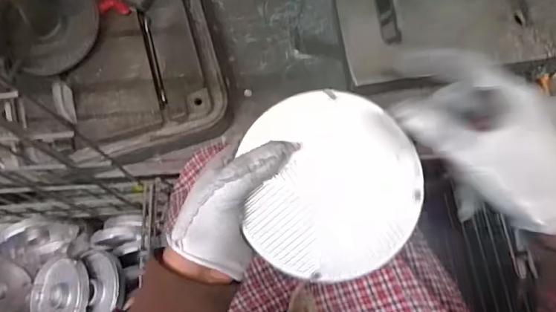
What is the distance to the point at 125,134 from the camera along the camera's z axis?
2.187 feet

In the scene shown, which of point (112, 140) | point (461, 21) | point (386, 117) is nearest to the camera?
point (386, 117)

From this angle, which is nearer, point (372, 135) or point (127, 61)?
point (372, 135)

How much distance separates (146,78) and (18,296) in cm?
51.3

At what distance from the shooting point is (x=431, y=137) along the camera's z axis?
0.929ft

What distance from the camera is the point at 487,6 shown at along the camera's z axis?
372mm

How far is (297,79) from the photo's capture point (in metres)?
0.752

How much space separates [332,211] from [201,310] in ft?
0.421

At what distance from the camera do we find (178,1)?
0.734m

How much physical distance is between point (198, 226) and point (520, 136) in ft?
0.727

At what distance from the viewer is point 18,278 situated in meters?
0.854

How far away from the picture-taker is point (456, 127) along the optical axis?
27.5 centimetres

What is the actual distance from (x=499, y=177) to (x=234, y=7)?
649mm

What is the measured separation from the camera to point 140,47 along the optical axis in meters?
0.707

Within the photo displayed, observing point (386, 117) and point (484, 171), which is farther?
point (386, 117)

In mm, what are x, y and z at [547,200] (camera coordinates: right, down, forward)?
(164, 27, 264)

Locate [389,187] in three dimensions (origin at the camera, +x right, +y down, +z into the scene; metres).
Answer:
(0.082, 0.023, 0.320)

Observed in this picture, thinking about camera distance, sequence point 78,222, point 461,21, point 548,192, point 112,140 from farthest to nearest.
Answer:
point 78,222, point 112,140, point 461,21, point 548,192

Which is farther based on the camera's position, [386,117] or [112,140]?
[112,140]

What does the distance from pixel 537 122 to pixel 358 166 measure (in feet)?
0.387

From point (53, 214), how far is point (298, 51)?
21.93 inches

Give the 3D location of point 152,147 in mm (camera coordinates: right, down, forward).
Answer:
(-201, -14, 693)

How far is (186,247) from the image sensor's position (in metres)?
0.317
